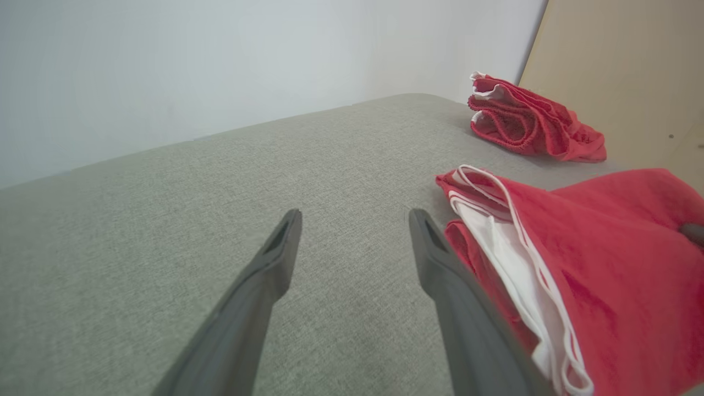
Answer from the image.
**Question:** Depth-wise, which is further back, point (409, 352) or point (383, 55)?
**Answer:** Point (383, 55).

**Question:** Depth-wise, which is further back, point (606, 353) or point (529, 254)?
**Answer:** Point (529, 254).

**Question:** Depth-wise, which is further back, point (122, 351) or point (356, 51)?
**Answer:** Point (356, 51).

**Question:** Let me check the distance from point (122, 351) to point (529, 254).
**Answer:** About 0.236 m.

**Question:** What depth does the camera see point (64, 368) at?
**Answer:** About 0.114 m.

